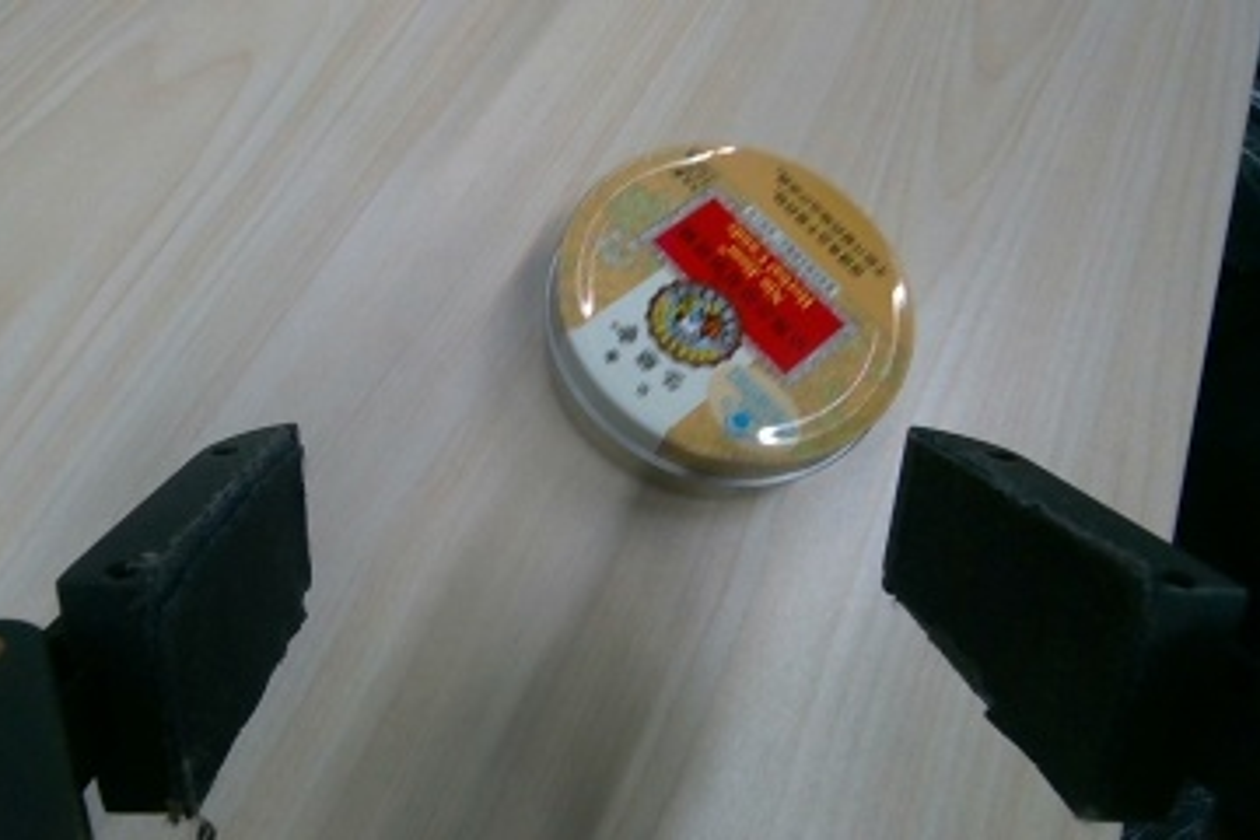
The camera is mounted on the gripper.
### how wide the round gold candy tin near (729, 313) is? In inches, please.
About 2.8 in

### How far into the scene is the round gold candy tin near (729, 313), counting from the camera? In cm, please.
About 14.3 cm

